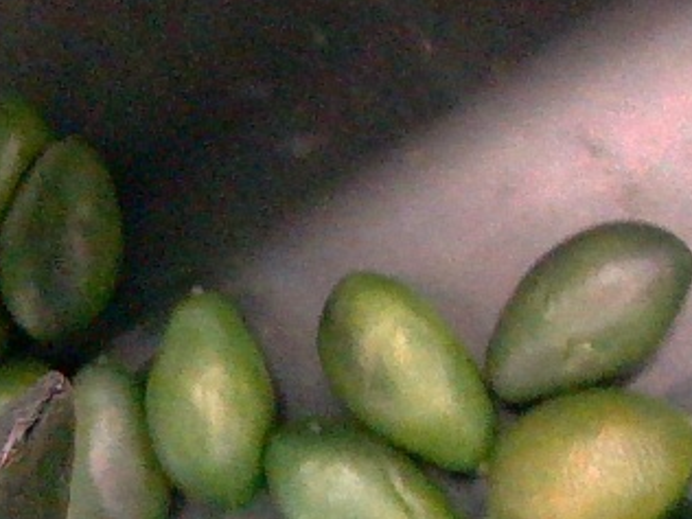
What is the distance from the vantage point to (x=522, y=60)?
415mm

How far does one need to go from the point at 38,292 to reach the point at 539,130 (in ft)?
0.821

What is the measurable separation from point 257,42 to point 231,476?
0.711 feet

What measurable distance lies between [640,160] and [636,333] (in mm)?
96

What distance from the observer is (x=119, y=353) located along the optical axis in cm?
43.9

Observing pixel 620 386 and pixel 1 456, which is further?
pixel 620 386

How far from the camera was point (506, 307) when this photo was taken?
0.371 metres

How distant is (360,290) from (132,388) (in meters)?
0.121

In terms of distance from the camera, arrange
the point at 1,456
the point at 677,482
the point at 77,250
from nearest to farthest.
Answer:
the point at 1,456
the point at 677,482
the point at 77,250

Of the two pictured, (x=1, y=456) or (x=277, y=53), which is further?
(x=277, y=53)

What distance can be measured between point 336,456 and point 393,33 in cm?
20.7

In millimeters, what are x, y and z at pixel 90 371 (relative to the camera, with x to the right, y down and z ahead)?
(-119, 52, 412)

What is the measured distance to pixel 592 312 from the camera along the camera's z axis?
337mm

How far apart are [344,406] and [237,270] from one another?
0.282 feet

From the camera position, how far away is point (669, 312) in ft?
1.131

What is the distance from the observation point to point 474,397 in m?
0.360

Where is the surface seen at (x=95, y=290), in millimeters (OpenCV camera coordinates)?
(-121, 14, 423)

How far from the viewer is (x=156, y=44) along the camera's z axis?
0.463 meters

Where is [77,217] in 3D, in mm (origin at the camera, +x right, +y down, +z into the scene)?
(-128, -20, 418)

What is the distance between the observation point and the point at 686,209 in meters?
0.384

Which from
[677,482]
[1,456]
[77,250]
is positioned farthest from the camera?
[77,250]

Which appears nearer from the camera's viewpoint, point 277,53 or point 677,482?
point 677,482

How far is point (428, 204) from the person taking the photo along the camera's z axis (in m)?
0.419
